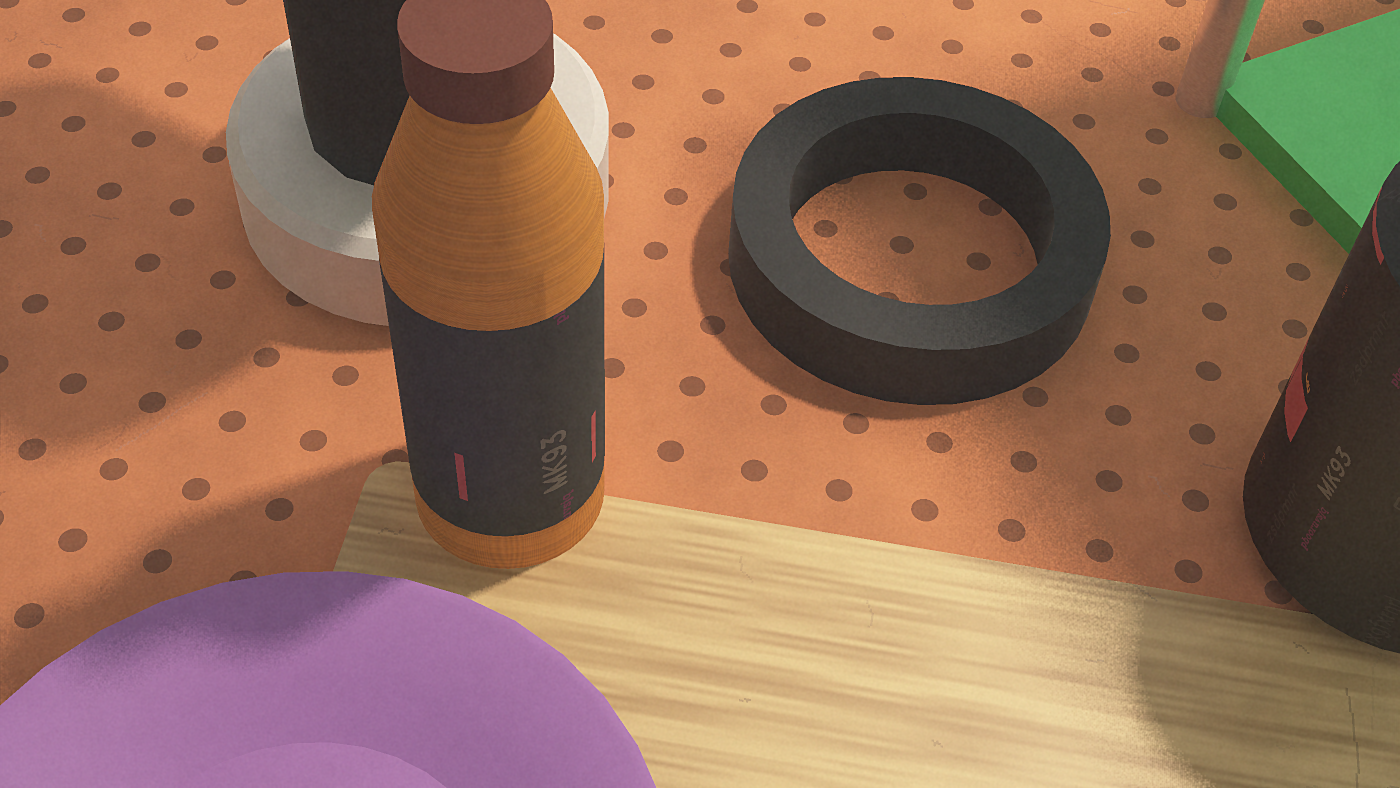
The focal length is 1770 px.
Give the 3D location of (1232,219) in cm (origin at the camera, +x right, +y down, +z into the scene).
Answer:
(16.3, -5.3, 54.1)

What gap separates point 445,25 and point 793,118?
7.83 inches

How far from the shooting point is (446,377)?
0.393 m

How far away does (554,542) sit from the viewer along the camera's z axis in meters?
0.449

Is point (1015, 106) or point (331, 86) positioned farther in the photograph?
point (1015, 106)

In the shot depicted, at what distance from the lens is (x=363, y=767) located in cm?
41.2

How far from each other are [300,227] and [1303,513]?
0.270 metres

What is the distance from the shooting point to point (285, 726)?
1.363 ft

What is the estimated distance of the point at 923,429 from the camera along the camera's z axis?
0.486 meters

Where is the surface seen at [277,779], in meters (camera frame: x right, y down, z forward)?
(-0.098, 0.089, 0.409)

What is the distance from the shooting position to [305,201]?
48.1cm

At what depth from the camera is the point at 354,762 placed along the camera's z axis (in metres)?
0.413

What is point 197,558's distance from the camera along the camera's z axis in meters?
0.451

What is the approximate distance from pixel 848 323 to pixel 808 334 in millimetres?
14

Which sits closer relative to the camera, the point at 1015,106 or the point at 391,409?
the point at 391,409

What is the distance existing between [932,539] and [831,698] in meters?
0.056

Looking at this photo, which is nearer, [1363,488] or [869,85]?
[1363,488]
